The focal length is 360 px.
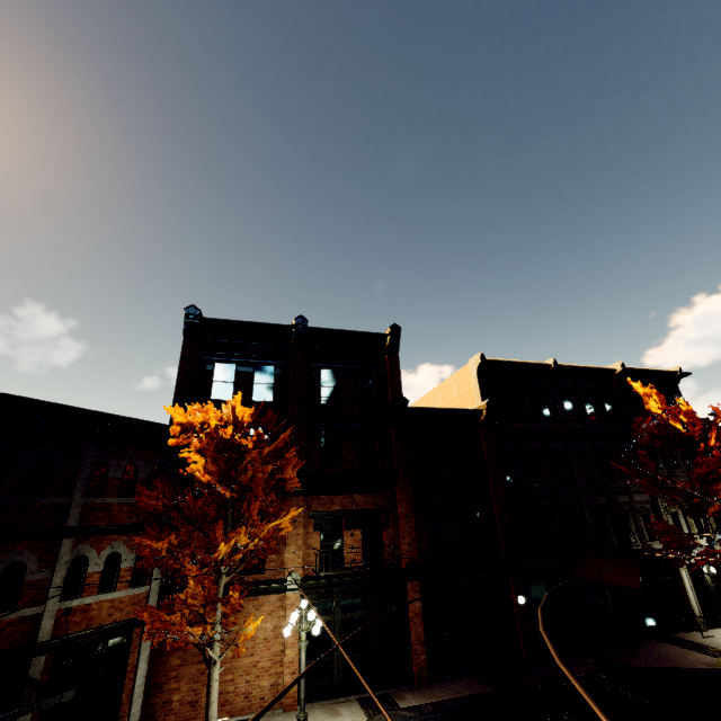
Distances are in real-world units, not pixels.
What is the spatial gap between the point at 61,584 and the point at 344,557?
8.76 meters

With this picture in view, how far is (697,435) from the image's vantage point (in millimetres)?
16375

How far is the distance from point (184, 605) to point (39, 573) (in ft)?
13.1

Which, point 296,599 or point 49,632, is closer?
point 49,632

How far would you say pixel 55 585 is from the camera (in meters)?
10.2

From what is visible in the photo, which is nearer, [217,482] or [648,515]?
[217,482]

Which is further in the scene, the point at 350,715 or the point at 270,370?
the point at 270,370

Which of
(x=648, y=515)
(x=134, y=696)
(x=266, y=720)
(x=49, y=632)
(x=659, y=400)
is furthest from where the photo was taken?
(x=648, y=515)

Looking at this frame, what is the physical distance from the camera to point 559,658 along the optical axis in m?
3.01

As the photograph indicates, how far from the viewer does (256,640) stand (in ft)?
43.2

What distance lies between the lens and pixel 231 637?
13.0 metres

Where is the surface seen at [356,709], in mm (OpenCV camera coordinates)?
(-136, 12045, 12453)

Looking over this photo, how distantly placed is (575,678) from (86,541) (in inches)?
536

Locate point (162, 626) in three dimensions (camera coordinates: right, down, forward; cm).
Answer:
(-543, 732, 991)

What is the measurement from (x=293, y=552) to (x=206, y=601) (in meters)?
4.40

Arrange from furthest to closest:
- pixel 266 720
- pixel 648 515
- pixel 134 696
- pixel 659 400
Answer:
pixel 648 515 > pixel 659 400 > pixel 266 720 > pixel 134 696

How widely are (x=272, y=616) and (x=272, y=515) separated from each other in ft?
14.4

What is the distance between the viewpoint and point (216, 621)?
36.1ft

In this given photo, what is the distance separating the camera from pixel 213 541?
1120cm

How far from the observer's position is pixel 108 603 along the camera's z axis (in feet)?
37.1

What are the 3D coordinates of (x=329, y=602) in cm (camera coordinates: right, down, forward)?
(-123, 960, 1432)

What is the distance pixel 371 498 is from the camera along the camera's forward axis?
16344 mm

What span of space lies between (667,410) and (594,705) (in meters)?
20.0
